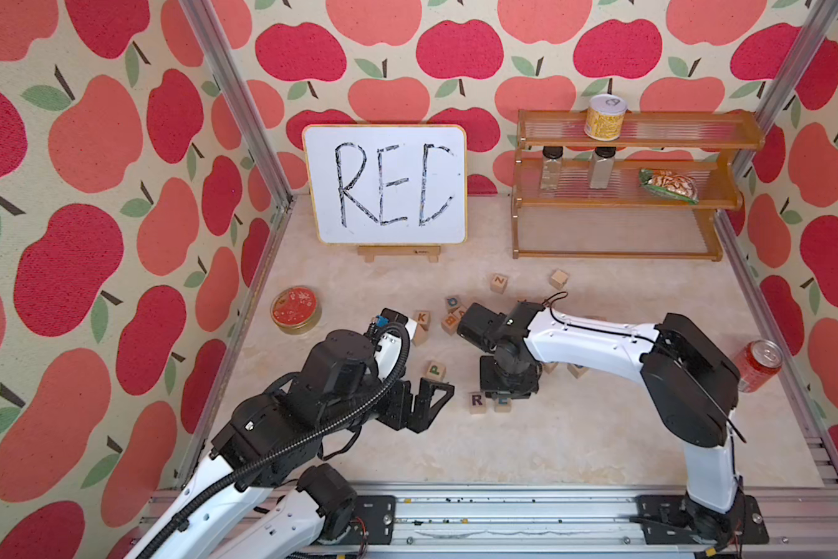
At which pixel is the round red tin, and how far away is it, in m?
(297, 310), 0.964 m
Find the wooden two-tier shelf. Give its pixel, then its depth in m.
(621, 160), 1.186 m
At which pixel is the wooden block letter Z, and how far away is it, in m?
(498, 282), 1.023 m
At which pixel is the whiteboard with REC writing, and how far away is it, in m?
(372, 184), 1.006 m
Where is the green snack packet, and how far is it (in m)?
(675, 186), 0.964 m
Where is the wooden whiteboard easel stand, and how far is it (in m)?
(370, 252), 1.063 m
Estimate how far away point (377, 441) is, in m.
0.837
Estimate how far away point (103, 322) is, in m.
0.671
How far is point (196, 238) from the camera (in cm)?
89.4
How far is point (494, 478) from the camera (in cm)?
79.8
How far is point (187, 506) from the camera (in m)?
0.434
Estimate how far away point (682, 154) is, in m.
1.173
